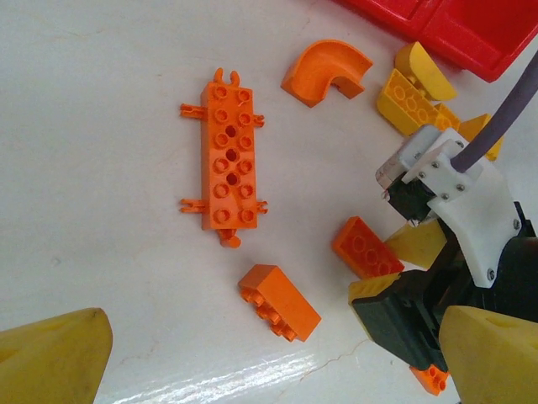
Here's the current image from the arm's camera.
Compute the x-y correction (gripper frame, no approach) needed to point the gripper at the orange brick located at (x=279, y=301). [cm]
0.4 to the right, then 6.9 down
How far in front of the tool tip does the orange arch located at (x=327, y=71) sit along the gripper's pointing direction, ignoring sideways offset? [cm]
21.9
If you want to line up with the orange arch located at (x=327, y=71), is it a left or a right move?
right
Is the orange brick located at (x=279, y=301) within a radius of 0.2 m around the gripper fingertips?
Yes.
